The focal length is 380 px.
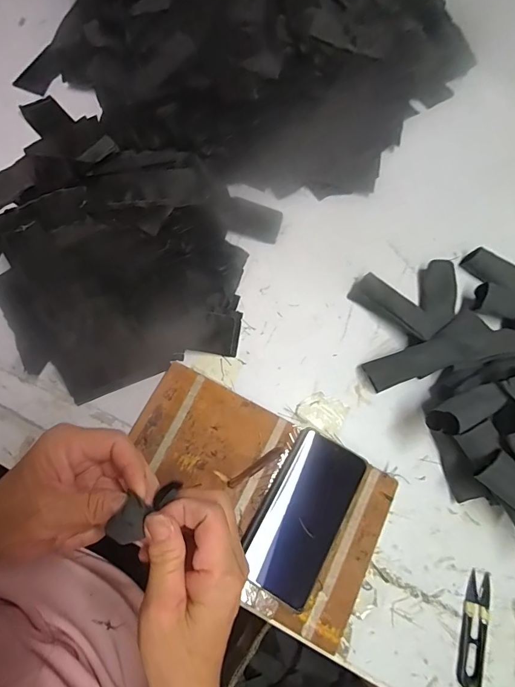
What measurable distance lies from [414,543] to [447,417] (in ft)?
0.45

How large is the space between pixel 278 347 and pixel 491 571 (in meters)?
0.31

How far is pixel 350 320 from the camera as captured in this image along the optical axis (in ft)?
1.62

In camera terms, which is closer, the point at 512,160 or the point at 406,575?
the point at 406,575

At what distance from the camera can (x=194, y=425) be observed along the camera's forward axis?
401 mm

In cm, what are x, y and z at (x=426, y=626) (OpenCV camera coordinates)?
(15.8, 27.3, 37.7)

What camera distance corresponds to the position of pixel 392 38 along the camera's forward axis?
61.0 centimetres

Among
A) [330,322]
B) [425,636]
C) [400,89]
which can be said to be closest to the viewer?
[425,636]

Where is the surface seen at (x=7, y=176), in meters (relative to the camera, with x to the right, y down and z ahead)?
(-0.341, -0.225, 0.489)

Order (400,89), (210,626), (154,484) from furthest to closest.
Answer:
(400,89)
(154,484)
(210,626)

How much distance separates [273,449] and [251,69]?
48.1 cm

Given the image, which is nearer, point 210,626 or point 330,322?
point 210,626

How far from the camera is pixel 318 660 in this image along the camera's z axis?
740 mm

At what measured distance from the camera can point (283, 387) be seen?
446mm

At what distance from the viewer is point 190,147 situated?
51.9 cm

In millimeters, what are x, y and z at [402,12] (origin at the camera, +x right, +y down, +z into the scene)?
(195, -463, 614)

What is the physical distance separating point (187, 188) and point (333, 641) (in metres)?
0.49

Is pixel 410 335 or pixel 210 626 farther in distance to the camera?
pixel 410 335

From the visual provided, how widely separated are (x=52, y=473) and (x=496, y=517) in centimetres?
44.2

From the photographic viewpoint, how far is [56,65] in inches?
22.25

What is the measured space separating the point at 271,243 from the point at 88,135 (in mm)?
291

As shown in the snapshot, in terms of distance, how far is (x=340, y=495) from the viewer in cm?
39.6

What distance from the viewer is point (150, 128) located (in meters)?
0.51
